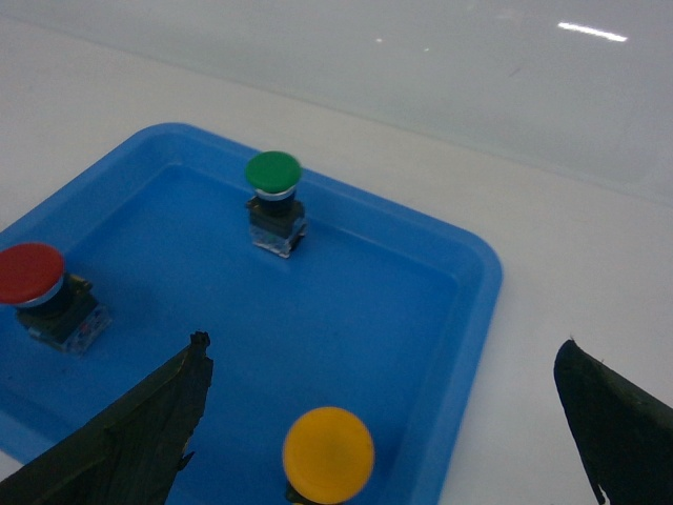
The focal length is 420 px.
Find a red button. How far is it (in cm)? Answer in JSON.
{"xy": [31, 275], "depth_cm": 22.2}
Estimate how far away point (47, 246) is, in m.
0.233
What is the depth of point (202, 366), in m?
0.095
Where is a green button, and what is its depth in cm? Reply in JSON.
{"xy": [272, 173], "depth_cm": 27.9}
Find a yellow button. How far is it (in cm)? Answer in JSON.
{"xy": [327, 455], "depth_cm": 17.7}
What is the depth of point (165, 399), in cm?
7.8
